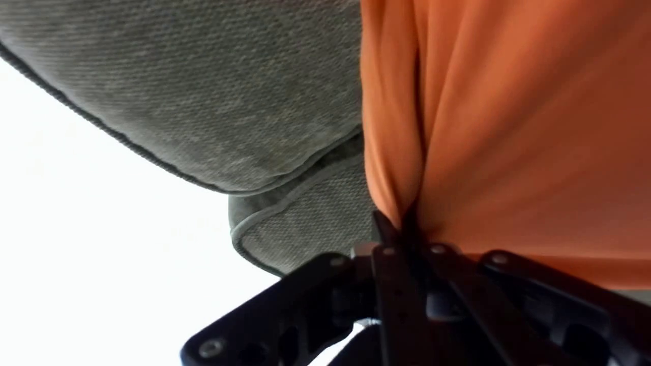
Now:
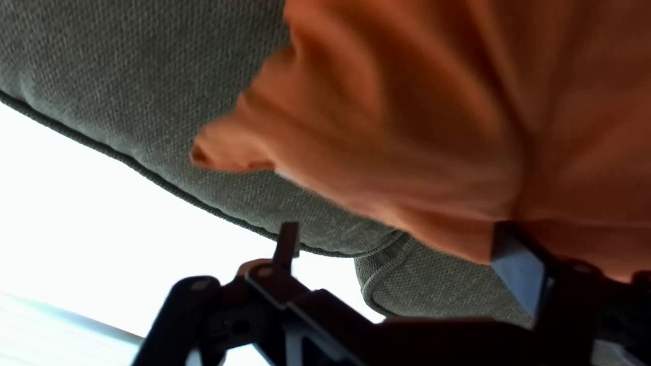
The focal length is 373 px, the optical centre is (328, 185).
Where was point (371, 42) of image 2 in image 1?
out of view
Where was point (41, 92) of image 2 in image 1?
out of view
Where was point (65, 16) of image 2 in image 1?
out of view
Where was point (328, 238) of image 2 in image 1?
[207, 166]
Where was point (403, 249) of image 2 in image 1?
[287, 197]
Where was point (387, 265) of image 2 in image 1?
[265, 210]
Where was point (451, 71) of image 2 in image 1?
out of view
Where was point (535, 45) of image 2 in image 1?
out of view
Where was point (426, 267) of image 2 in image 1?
[307, 219]
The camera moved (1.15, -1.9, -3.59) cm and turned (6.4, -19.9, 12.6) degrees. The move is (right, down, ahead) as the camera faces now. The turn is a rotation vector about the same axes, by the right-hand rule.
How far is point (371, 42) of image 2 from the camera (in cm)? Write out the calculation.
Same point in image 1: out of view, so can't triangulate
Depth by eye ≈ 13.0 cm
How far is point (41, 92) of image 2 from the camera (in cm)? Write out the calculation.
Same point in image 1: out of view, so can't triangulate
Depth by eye ≈ 22.9 cm
